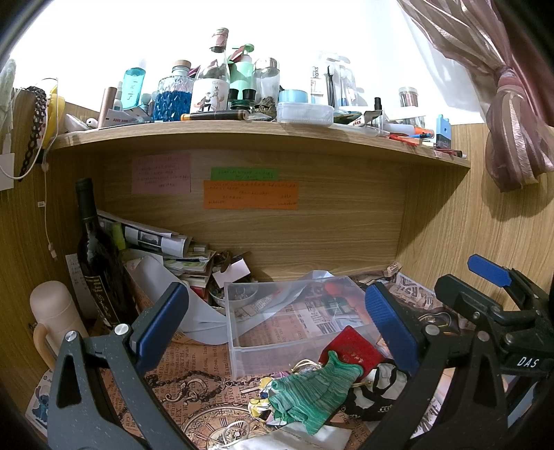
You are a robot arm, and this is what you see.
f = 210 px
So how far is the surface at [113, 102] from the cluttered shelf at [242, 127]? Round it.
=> roughly 22 centimetres
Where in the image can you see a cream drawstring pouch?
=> I don't see the cream drawstring pouch anywhere in the frame.
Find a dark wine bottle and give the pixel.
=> [97, 256]
